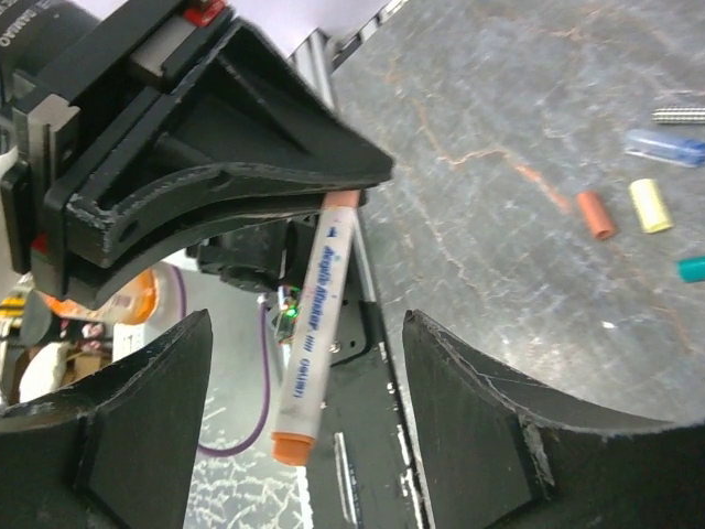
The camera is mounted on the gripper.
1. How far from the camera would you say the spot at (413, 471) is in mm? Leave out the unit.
363
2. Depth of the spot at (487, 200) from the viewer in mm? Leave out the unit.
374
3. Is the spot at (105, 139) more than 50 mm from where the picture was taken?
yes
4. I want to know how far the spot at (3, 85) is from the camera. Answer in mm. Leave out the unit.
120
